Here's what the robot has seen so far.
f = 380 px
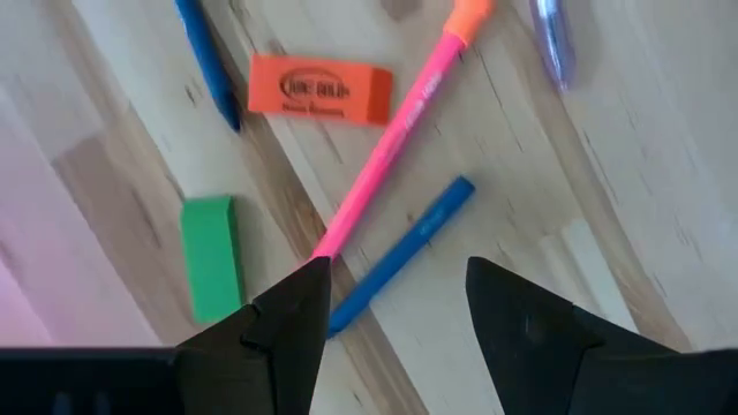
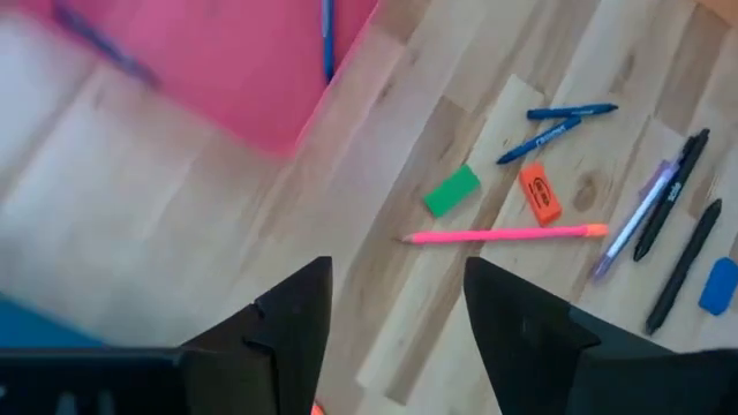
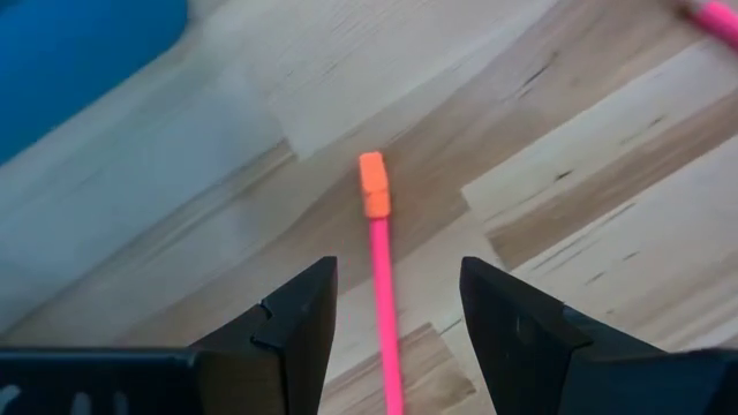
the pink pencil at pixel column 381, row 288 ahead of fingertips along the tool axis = 4 cm.
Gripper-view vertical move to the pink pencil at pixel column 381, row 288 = Down.
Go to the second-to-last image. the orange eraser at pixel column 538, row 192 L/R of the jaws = Right.
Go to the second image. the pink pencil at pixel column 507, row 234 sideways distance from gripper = 10 cm to the right.
